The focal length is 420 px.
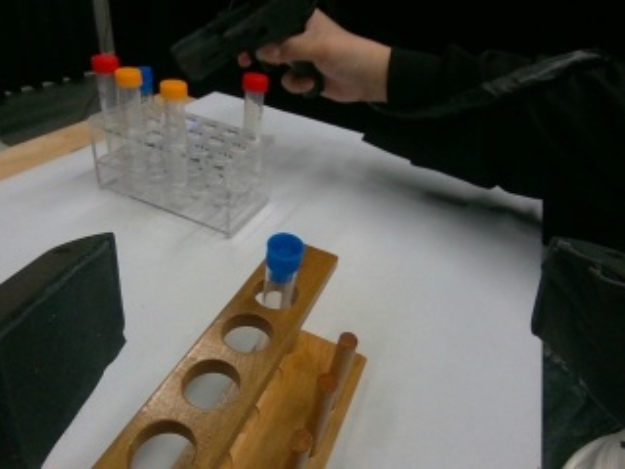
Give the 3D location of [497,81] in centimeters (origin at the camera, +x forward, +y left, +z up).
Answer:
(38.1, -16.2, 13.5)

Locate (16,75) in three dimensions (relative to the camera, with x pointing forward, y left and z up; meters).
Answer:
(2.014, 1.486, 0.800)

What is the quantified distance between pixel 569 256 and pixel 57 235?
376 millimetres

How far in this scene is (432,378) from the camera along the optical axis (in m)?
0.289

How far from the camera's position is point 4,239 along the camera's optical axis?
1.091ft

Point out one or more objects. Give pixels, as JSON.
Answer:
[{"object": "wooden rack", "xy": [231, 385]}]

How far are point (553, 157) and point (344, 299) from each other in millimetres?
219

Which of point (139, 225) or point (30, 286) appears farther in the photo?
point (139, 225)

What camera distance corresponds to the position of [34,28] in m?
2.018

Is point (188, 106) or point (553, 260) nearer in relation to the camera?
point (553, 260)

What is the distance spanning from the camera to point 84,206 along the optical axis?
385 mm

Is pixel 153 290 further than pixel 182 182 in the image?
No

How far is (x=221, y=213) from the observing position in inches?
15.52

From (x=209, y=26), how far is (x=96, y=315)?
383 millimetres

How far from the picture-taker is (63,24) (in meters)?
2.151

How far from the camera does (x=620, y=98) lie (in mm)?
344

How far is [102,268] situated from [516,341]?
32.6cm

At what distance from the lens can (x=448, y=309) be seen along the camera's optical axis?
34.6cm
